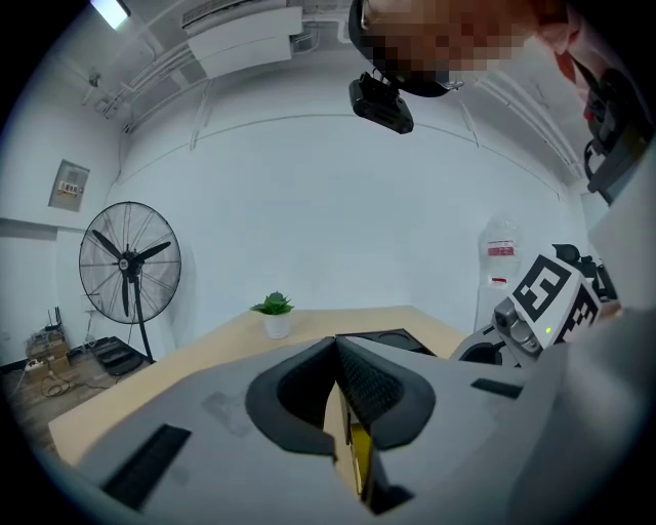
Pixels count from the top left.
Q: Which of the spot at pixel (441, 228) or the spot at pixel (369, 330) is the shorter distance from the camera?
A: The spot at pixel (369, 330).
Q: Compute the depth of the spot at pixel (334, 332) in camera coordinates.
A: About 0.57 meters.
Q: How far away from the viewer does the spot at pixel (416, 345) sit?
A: About 0.31 meters.
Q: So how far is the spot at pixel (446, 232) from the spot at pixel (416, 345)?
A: About 0.91 meters.
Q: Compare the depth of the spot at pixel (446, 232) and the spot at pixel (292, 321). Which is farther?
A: The spot at pixel (446, 232).
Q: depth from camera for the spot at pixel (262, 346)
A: About 0.45 meters.
